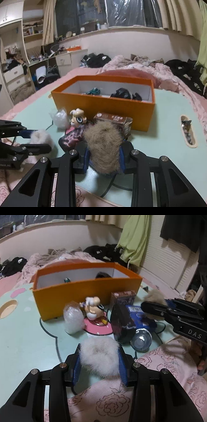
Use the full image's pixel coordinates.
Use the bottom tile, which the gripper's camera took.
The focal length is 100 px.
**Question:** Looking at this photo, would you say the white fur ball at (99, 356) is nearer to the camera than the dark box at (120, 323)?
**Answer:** yes

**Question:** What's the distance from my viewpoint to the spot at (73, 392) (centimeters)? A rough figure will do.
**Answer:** 10 cm

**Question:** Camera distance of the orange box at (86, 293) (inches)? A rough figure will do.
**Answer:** 7 in

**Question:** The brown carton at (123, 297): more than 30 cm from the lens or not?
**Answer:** no

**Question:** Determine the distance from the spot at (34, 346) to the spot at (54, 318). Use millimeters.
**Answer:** 78 mm

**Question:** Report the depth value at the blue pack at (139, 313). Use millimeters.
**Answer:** 175 mm

